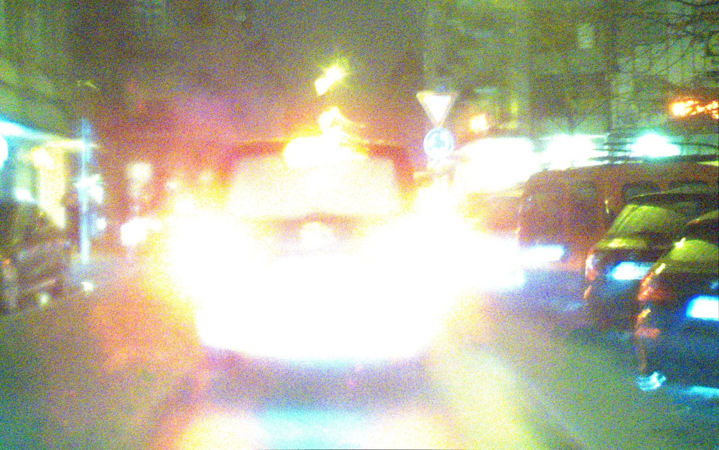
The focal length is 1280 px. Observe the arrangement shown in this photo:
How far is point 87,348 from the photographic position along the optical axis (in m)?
12.6

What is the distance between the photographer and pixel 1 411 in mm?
9049

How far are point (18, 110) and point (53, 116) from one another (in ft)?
12.5

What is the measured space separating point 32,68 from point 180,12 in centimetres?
2857

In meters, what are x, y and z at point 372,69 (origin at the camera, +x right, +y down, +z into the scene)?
(0.32, -3.07, 26.26)

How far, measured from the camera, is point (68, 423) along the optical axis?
28.4ft

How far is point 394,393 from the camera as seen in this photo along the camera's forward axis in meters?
9.83

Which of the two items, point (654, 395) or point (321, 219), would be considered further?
point (321, 219)

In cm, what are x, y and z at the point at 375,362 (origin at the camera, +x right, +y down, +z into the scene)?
(14, 108, 981)

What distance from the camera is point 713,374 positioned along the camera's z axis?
761 cm

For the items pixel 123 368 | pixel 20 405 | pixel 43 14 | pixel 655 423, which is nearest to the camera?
pixel 655 423

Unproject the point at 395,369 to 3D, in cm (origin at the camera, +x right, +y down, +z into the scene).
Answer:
(30, 113, 984)

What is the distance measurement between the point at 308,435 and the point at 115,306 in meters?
10.1

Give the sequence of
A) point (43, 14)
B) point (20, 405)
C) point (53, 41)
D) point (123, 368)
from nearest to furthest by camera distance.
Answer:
point (20, 405) < point (123, 368) < point (43, 14) < point (53, 41)

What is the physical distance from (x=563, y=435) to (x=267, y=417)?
223 centimetres

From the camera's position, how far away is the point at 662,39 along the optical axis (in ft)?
170

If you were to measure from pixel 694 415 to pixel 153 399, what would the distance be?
391 centimetres

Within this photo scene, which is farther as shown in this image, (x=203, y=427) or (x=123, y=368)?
(x=123, y=368)

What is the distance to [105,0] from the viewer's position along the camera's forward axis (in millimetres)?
59829

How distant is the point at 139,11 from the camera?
60.2m

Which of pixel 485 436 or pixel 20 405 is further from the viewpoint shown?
pixel 20 405

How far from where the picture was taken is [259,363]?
9.76 meters

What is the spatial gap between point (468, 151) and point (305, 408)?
57.0 ft
